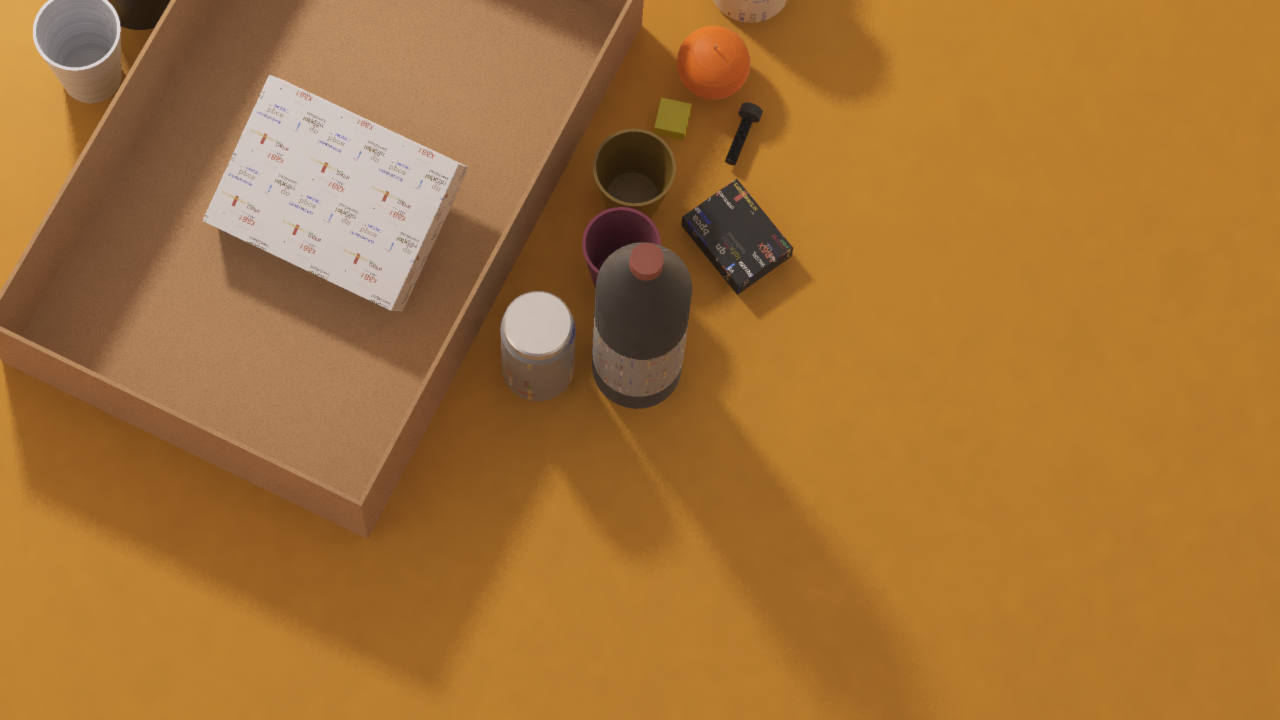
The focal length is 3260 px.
What's the depth to the box seen at x=737, y=236?
[A] 3.21m
[B] 5.92m
[C] 0.94m
[D] 1.74m
-> A
I'd like the distance from the camera to the cup seen at x=81, y=46.
[A] 7.15m
[B] 1.49m
[C] 3.26m
-> C
What distance separates pixel x=232, y=86 from the camera?
[A] 3.27m
[B] 5.88m
-> A
How far is the bolt seen at x=748, y=118 from where the picture was taken?
[A] 3.26m
[B] 2.22m
-> A
How far back from the lens is pixel x=59, y=322?
[A] 2.07m
[B] 3.18m
-> B
How far is pixel x=922, y=530 to the cup seen at x=81, y=46?
[A] 0.97m
[B] 1.85m
[C] 0.26m
[D] 0.50m
-> A
How far is pixel x=580, y=395 from me, looking through this camera?
[A] 29.38m
[B] 3.18m
[C] 6.67m
[D] 14.00m
-> B
